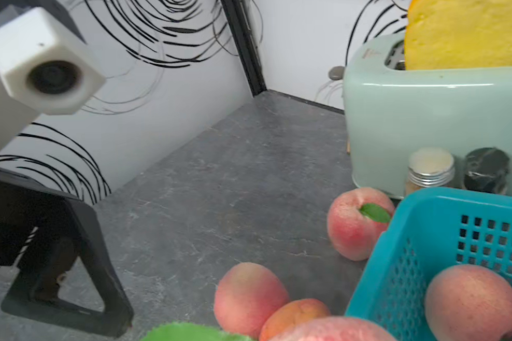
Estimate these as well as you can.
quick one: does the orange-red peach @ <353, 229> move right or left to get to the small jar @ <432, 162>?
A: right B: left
A
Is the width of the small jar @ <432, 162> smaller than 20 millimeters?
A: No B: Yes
A
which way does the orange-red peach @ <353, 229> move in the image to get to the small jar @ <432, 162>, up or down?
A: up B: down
A
